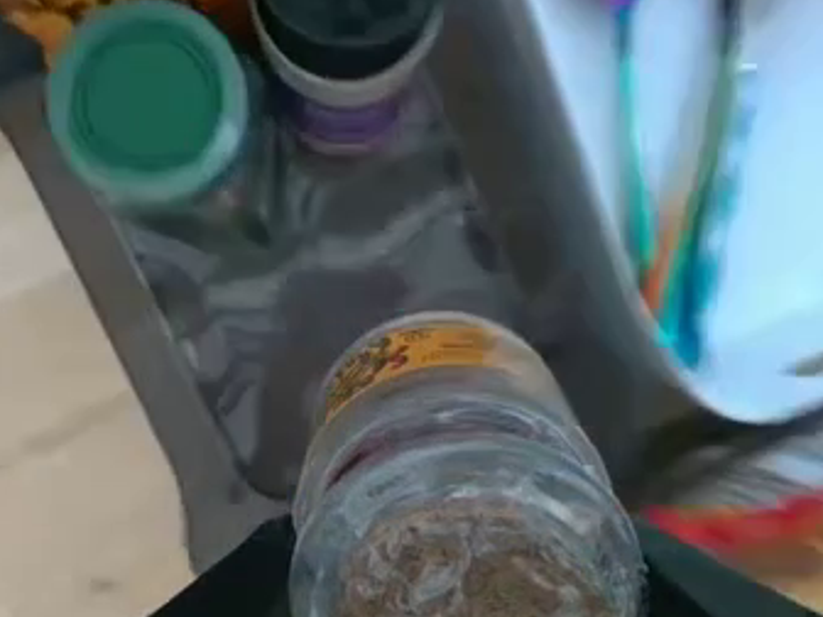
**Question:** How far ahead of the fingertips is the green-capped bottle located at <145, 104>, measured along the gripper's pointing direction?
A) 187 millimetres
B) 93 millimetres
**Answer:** B) 93 millimetres

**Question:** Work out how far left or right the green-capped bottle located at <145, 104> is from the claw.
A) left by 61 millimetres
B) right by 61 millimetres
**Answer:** A) left by 61 millimetres

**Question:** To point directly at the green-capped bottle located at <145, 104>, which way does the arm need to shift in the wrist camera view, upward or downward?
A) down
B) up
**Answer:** B) up

